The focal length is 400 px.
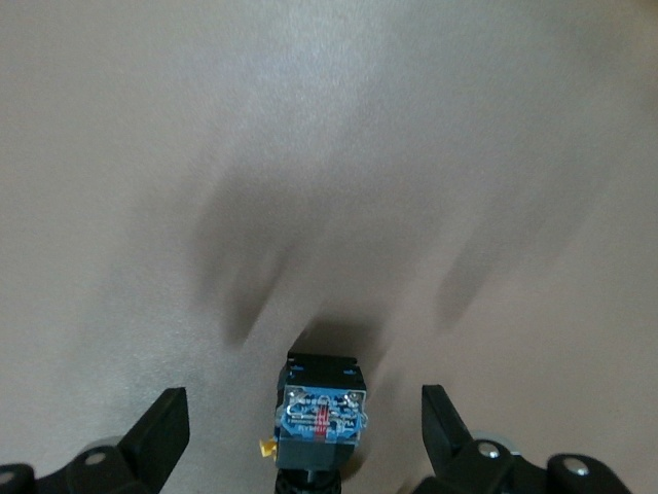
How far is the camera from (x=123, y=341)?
0.567 feet

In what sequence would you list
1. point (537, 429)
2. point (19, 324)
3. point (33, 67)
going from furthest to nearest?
point (537, 429) → point (19, 324) → point (33, 67)

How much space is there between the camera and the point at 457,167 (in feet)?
0.549

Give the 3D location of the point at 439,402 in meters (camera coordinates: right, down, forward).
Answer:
(0.036, 0.052, 0.133)

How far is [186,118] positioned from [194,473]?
163 mm

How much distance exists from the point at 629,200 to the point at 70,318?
0.821 ft

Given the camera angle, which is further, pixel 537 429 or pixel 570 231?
pixel 537 429

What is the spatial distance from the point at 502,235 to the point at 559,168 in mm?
37

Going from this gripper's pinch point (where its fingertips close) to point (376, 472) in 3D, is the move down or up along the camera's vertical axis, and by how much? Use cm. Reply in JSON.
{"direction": "down", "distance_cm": 5.2}

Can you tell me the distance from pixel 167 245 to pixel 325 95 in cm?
8.9

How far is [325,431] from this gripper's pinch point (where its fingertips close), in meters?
0.017

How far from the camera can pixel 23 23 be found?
145mm

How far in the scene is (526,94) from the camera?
0.535 ft

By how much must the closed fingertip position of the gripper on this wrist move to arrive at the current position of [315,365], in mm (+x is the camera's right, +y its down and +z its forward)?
(4, -9, 7)

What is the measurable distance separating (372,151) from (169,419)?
0.408ft

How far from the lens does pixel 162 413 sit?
0.420 feet

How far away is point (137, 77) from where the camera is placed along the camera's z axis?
0.151 meters

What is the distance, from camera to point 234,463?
190mm

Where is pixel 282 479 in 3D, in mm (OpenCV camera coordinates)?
(-21, 99, 171)

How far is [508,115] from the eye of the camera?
0.164 m

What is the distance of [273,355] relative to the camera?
0.180 meters

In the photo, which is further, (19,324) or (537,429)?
(537,429)

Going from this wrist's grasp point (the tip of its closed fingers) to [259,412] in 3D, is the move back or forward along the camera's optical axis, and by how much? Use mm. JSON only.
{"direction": "forward", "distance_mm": 21}

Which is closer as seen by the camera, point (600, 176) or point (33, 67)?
point (33, 67)

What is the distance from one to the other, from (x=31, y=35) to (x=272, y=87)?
9.0 cm

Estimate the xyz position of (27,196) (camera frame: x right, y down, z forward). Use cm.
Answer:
(-12.1, -2.1, 15.7)

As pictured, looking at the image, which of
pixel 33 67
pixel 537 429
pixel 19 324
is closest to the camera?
pixel 33 67
